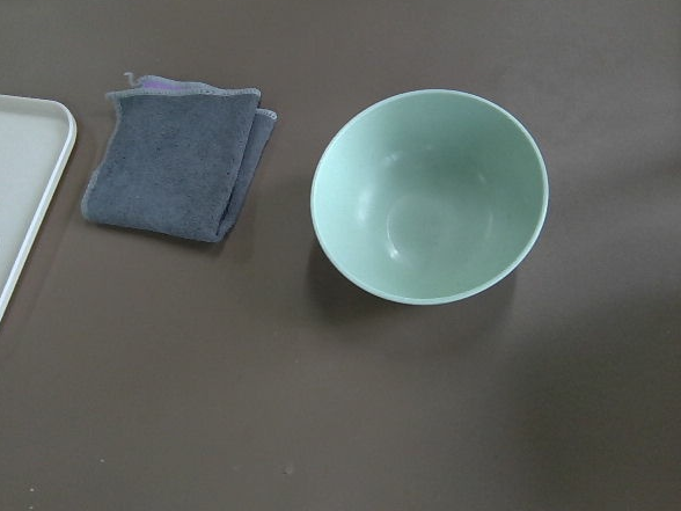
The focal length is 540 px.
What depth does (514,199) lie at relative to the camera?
12.65 inches

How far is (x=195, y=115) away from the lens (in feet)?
1.377

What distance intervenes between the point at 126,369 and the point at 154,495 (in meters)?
0.087

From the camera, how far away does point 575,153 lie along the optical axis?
0.358m

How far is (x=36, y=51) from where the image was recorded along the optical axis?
19.37 inches

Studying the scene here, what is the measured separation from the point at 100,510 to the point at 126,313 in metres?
0.131

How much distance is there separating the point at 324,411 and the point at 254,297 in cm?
9.2

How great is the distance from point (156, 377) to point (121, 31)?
0.313m

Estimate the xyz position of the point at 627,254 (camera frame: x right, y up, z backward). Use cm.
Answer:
(17.5, 0.1, -33.1)

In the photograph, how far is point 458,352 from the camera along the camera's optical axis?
13.10 inches

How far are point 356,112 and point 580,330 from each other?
216 millimetres

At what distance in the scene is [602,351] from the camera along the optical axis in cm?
31.7

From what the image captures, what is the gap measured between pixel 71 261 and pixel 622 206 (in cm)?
39.4

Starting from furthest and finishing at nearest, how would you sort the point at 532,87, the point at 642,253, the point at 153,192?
the point at 153,192 > the point at 532,87 > the point at 642,253

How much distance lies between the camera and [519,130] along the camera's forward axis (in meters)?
0.310

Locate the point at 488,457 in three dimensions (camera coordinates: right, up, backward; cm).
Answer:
(8.5, -11.7, -31.1)

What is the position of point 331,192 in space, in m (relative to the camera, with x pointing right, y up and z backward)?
(-0.005, 0.039, -0.334)

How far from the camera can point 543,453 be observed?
306 millimetres

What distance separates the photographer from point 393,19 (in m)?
0.421

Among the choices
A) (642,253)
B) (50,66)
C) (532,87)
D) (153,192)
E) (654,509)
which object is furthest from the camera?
(50,66)

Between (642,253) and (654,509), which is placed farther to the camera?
(642,253)

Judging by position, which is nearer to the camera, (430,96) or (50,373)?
(430,96)
